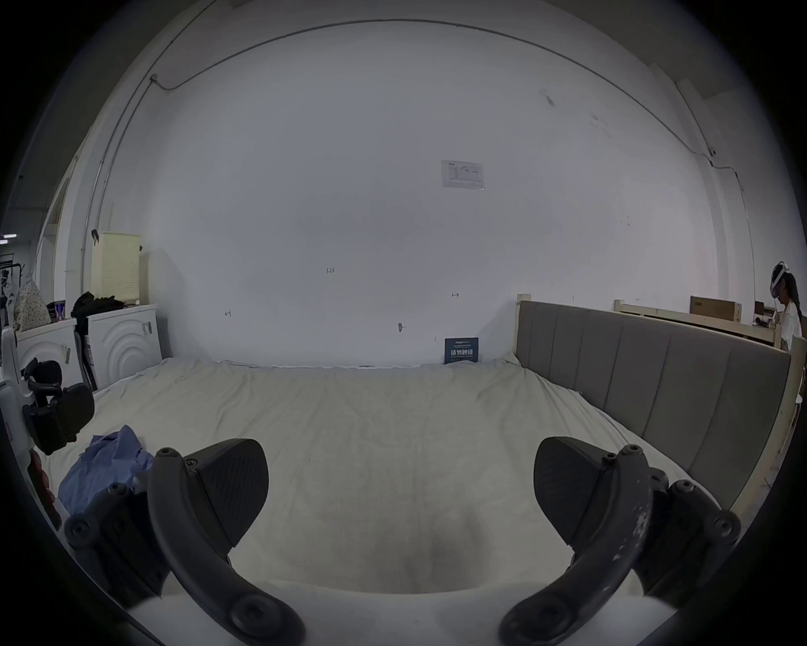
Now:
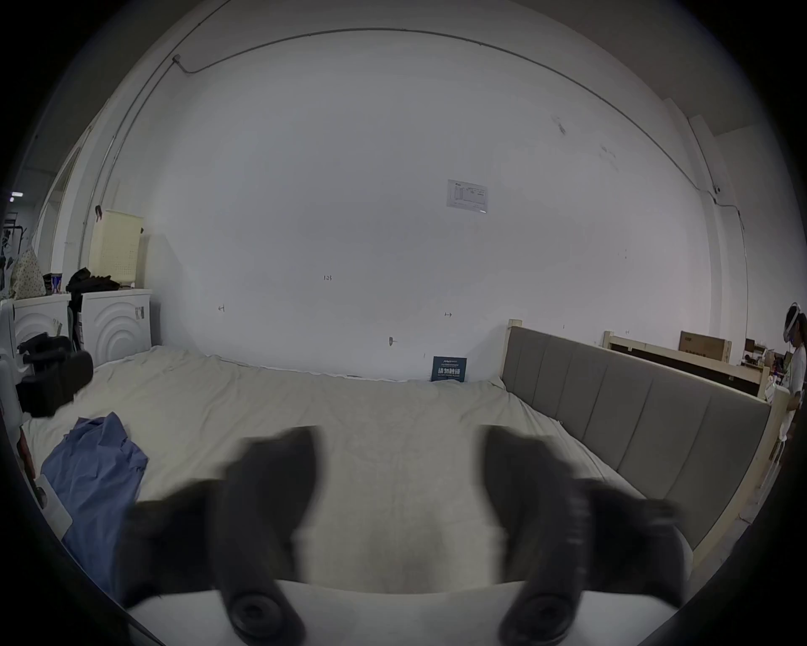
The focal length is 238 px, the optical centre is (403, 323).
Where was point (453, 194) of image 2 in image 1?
[448, 174]
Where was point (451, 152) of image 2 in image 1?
[441, 132]
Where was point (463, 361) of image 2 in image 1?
[475, 341]
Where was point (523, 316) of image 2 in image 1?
[530, 291]
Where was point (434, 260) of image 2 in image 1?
[436, 242]
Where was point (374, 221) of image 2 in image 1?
[371, 209]
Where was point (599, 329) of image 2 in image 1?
[610, 300]
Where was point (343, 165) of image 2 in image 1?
[333, 157]
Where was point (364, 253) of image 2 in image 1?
[364, 241]
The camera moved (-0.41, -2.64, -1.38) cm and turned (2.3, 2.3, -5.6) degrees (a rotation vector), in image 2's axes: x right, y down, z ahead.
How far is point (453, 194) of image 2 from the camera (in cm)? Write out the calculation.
In image 1: (448, 174)
Lens distortion: too large to triangulate
Depth: about 112.0 cm
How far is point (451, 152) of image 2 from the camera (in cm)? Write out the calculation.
In image 1: (441, 132)
Lens distortion: too large to triangulate
Depth: about 108.8 cm
